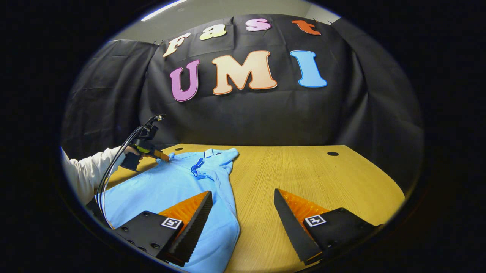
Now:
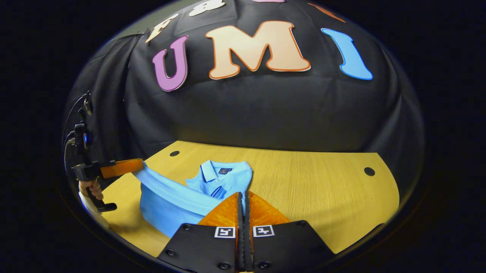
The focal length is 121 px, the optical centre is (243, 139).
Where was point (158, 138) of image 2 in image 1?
[164, 140]
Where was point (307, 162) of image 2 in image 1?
[278, 150]
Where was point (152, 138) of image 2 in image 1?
[159, 140]
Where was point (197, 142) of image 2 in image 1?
[197, 142]
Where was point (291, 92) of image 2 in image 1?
[264, 103]
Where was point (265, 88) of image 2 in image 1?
[247, 101]
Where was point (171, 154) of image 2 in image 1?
[176, 149]
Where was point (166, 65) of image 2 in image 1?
[181, 81]
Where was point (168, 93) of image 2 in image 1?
[180, 103]
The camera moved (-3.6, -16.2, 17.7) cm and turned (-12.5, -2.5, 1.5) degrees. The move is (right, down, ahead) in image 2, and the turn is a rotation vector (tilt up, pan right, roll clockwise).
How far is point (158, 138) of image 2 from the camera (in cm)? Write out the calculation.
Match in image 1: (164, 140)
Lens distortion: too large to triangulate
Depth by eye ≈ 65.8 cm
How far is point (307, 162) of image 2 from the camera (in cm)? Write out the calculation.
Match in image 1: (278, 150)
Lens distortion: too large to triangulate
Depth by eye ≈ 38.7 cm
